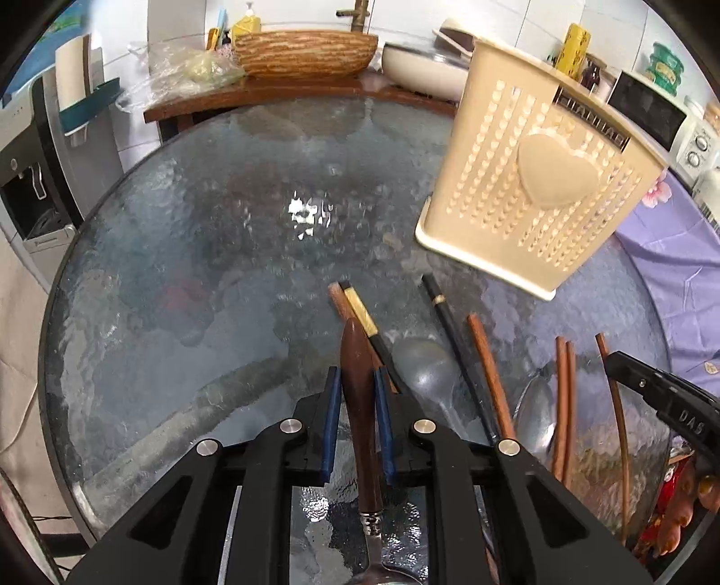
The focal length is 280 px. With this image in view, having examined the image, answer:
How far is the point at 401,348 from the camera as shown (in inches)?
6.05

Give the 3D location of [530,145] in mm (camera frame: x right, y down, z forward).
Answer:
(96, -88, 114)

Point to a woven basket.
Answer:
(306, 52)

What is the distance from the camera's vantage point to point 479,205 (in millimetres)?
164

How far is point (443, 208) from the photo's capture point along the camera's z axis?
0.580ft

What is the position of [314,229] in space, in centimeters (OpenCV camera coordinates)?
(-3.4, -5.5, 20.1)

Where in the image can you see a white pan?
(423, 68)

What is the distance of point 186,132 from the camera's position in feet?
0.971

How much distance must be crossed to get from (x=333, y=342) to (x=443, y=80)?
26.57 inches

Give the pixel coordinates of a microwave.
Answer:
(662, 122)

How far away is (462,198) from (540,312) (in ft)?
0.368

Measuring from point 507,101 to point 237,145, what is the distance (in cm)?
30.0

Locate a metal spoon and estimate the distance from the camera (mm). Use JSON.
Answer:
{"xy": [358, 387], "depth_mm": 116}

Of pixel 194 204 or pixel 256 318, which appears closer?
pixel 256 318

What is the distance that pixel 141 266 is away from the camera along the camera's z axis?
0.160 meters

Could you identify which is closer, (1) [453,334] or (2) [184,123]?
(1) [453,334]

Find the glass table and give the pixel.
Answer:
(203, 270)

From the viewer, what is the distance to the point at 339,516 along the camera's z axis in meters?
0.101

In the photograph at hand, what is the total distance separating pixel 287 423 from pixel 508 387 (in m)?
0.137

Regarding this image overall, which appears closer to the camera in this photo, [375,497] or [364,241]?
[375,497]

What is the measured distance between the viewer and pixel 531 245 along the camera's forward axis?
0.558 feet

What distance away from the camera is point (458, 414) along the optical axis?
13.7 centimetres

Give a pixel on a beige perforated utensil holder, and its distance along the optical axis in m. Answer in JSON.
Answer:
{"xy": [536, 194], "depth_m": 0.136}
